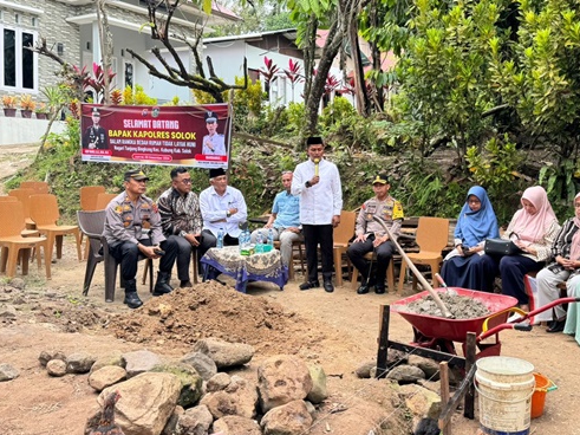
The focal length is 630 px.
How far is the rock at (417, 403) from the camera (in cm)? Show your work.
Edge pixels: (403, 401), (441, 401)
Actual size ≈ 24.0 cm
Size in the image = 441 - 403 = 38 px
Distance = focal length · actual size / size in the image = 630 · 24.0 / 38 = 397.9 cm
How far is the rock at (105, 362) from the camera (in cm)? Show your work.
Edge pixels: (91, 366), (124, 360)
Actual size ≈ 20.8 cm
Size in the image = √((124 - 91)² + (366 - 360)²) = 34 px
Distance = focal length · actual size / size in the image = 630 · 20.8 / 34 = 385.4 cm
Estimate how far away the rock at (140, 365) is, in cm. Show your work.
Edge pixels: (124, 369), (161, 357)
Actual size ≈ 23.3 cm
Size in the image = √((161 - 124)² + (369 - 357)²) = 39 px
Distance = focal length · actual size / size in the image = 630 · 23.3 / 39 = 376.4 cm
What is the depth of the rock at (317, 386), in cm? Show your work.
Edge pixels: (319, 365), (317, 404)
Actual size ≈ 22.7 cm
Size in the image = √((319 - 317)² + (404 - 365)²) = 39 px
Distance = focal length · actual size / size in the image = 630 · 22.7 / 39 = 366.7 cm
